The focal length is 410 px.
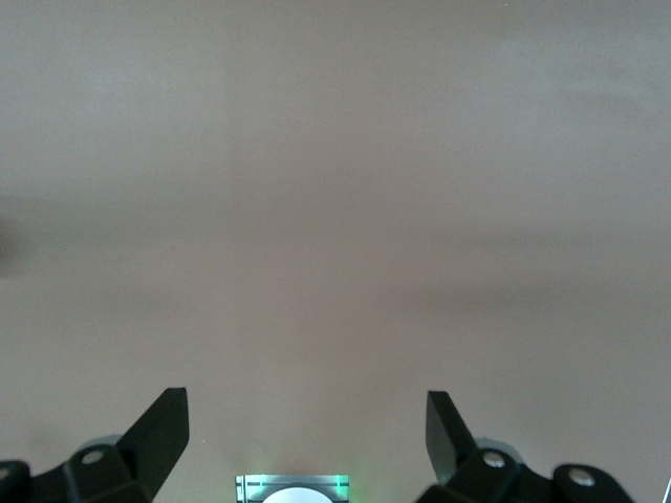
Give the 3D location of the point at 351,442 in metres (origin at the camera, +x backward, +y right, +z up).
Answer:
(-0.671, 0.023, -0.315)

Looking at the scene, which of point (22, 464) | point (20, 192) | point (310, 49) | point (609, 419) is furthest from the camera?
point (609, 419)

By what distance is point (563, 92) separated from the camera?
20.79 inches

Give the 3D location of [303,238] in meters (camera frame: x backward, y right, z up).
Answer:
(-0.576, -0.049, 0.021)

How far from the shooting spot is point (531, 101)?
1.741 ft

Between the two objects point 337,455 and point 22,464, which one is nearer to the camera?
point 22,464

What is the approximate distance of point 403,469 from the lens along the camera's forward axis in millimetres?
688

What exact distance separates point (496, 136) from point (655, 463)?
0.633 metres

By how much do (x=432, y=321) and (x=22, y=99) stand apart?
63.7 cm

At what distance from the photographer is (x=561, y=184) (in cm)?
56.1

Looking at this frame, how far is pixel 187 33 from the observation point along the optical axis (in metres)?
0.504

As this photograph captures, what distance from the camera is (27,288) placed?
592 mm

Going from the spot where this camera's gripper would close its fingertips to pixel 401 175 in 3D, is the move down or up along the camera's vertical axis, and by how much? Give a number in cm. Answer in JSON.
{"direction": "up", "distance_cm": 16.6}

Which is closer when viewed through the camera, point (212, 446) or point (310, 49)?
point (310, 49)

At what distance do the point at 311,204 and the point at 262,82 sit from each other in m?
0.171

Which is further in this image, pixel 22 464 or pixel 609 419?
pixel 609 419

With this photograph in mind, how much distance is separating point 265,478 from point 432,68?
27.20 inches

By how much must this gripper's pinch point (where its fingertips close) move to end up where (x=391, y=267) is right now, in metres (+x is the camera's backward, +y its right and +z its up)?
(-0.426, 0.088, 0.039)

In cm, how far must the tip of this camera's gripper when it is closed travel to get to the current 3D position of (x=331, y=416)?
53.4

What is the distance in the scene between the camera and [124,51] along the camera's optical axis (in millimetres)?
508

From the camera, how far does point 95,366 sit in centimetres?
62.7

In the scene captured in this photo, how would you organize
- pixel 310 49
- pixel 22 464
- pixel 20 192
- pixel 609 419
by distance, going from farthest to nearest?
pixel 609 419 > pixel 20 192 > pixel 310 49 > pixel 22 464

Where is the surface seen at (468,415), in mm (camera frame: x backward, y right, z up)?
(-660, 213, -266)

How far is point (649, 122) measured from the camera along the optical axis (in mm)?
540

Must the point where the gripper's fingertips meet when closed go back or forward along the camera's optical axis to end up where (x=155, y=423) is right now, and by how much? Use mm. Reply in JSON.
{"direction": "back", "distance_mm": 41}

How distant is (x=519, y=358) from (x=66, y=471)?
25.50 inches

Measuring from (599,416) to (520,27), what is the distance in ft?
2.006
